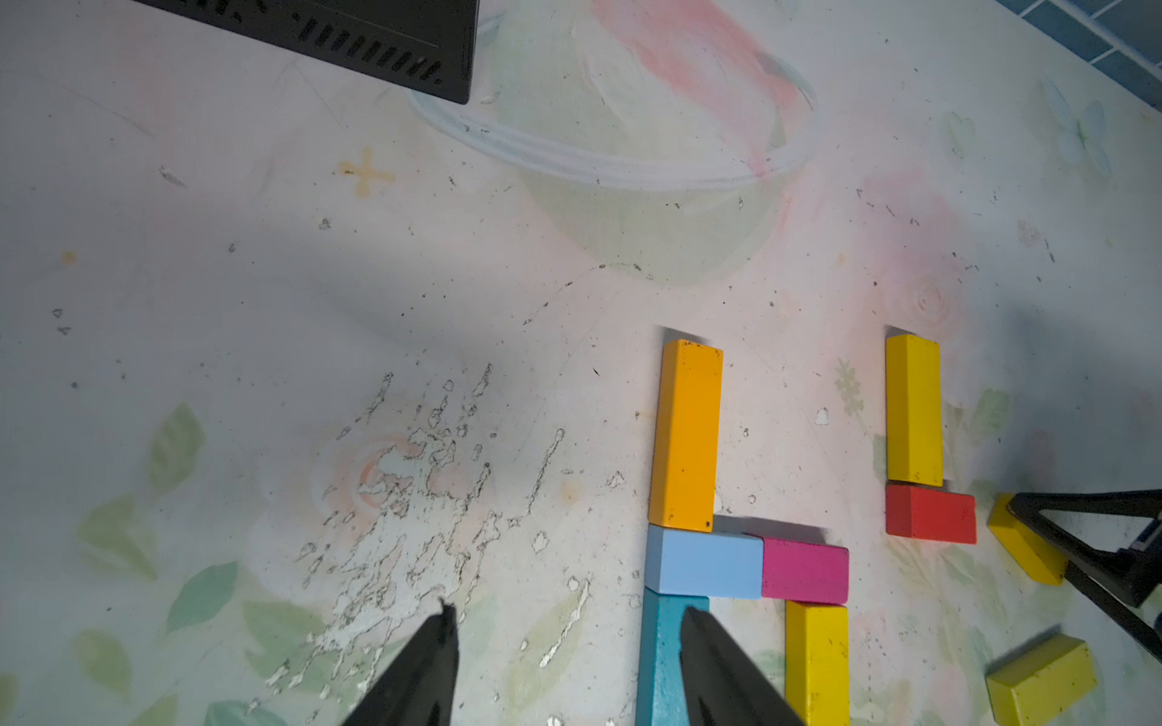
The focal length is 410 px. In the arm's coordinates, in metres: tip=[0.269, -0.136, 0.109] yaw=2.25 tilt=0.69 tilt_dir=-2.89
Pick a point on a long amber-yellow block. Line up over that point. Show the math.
Long amber-yellow block: pixel (684, 437)
Where the gripper would land: (501, 528)
Gap right in the image ≈ 0.088 m
Gap up in the image ≈ 0.039 m
Image right, in the arm's axes = (cos(yaw), sin(yaw)) = (cos(2.25), sin(2.25)) = (-0.628, 0.778)
Image up, in the arm's axes = (-sin(yaw), cos(yaw)) = (-0.778, -0.628)
Move = gap right * image right + gap up * image up = 0.088 * (-0.628, 0.778) + 0.039 * (-0.778, -0.628) = (-0.086, 0.044) m
New position = tip + move = (0.269, -0.136) + (-0.086, 0.044) = (0.183, -0.092) m
Distance to move = sqrt((-0.086)^2 + 0.044^2) = 0.097 m
Lined up already (within 0.02 m)? 0.097 >= 0.02, so no
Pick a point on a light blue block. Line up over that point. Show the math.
Light blue block: pixel (696, 563)
Where the gripper would land: (501, 528)
Gap right in the image ≈ 0.093 m
Gap up in the image ≈ -0.019 m
Image right, in the arm's axes = (cos(yaw), sin(yaw)) = (cos(2.25), sin(2.25)) = (-0.628, 0.778)
Image up, in the arm's axes = (-sin(yaw), cos(yaw)) = (-0.778, -0.628)
Move = gap right * image right + gap up * image up = 0.093 * (-0.628, 0.778) + (-0.019) * (-0.778, -0.628) = (-0.044, 0.084) m
New position = tip + move = (0.269, -0.136) + (-0.044, 0.084) = (0.225, -0.052) m
Distance to move = sqrt((-0.044)^2 + 0.084^2) = 0.095 m
Lined up already (within 0.02 m)? 0.095 >= 0.02, so no
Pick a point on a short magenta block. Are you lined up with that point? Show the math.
Short magenta block: pixel (805, 570)
Where the gripper would land: (501, 528)
Gap right in the image ≈ 0.161 m
Gap up in the image ≈ -0.027 m
Image right, in the arm's axes = (cos(yaw), sin(yaw)) = (cos(2.25), sin(2.25)) = (-0.628, 0.778)
Image up, in the arm's axes = (-sin(yaw), cos(yaw)) = (-0.778, -0.628)
Move = gap right * image right + gap up * image up = 0.161 * (-0.628, 0.778) + (-0.027) * (-0.778, -0.628) = (-0.080, 0.142) m
New position = tip + move = (0.269, -0.136) + (-0.080, 0.142) = (0.189, 0.006) m
Distance to move = sqrt((-0.080)^2 + 0.142^2) = 0.163 m
Lined up (within 0.02 m)? 0.163 >= 0.02, so no
